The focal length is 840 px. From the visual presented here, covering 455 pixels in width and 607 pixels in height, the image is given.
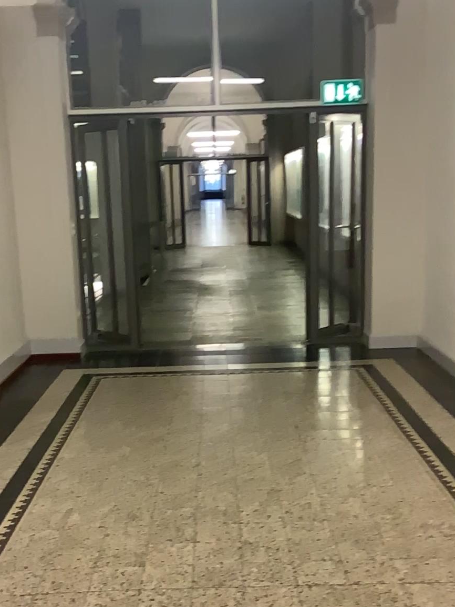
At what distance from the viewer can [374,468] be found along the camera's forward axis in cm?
434

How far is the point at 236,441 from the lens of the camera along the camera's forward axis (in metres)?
4.87

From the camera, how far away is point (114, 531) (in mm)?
3664

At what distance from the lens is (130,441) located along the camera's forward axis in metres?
4.92

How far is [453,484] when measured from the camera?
4.09 meters

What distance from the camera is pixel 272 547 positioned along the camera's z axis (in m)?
3.46

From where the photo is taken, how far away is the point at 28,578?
127 inches

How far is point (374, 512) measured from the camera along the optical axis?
12.4 feet
